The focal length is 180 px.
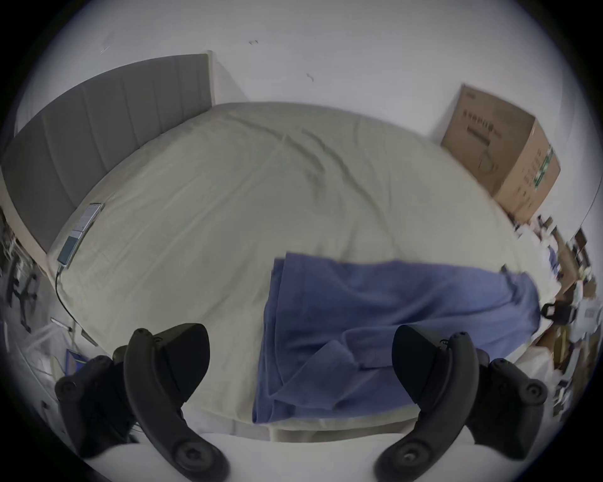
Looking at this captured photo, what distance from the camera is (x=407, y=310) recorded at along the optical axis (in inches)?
6.44

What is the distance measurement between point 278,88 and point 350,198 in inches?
38.42

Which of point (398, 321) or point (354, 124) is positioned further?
point (354, 124)

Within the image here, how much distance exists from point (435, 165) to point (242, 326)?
74.2 cm

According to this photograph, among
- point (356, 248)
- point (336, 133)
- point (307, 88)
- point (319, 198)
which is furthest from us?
point (307, 88)

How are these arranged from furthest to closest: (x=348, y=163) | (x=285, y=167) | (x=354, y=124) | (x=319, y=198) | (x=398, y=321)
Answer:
(x=354, y=124)
(x=348, y=163)
(x=285, y=167)
(x=319, y=198)
(x=398, y=321)

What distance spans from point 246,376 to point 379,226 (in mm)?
256

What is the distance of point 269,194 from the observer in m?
0.270

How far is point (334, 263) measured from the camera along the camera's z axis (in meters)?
0.189

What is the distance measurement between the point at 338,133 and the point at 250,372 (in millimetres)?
620

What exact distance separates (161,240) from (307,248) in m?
0.201

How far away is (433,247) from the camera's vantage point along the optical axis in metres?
0.242

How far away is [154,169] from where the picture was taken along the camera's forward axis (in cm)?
31.3

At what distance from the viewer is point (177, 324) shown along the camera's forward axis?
0.461 feet

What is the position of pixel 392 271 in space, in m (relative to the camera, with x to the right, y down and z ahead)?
(0.108, 0.036, 0.194)

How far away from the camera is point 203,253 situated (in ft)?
0.639

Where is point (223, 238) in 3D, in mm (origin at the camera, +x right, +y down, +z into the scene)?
(-98, -4, 210)

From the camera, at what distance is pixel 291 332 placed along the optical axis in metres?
0.143

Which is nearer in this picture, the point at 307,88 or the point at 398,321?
the point at 398,321

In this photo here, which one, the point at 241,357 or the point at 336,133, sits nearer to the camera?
the point at 241,357

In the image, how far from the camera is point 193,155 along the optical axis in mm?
347

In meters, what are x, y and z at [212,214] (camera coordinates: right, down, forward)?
(-0.129, -0.040, 0.234)

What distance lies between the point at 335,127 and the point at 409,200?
1.325 ft
